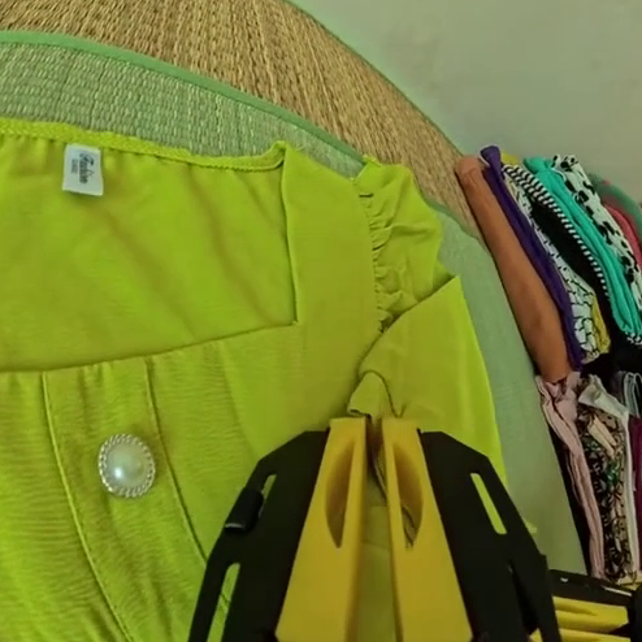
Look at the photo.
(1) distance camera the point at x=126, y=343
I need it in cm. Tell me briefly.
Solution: Around 19.6 cm.
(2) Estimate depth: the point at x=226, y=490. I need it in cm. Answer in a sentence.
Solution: I'd estimate 19.3 cm.
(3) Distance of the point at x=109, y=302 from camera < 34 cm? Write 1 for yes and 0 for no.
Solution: 1
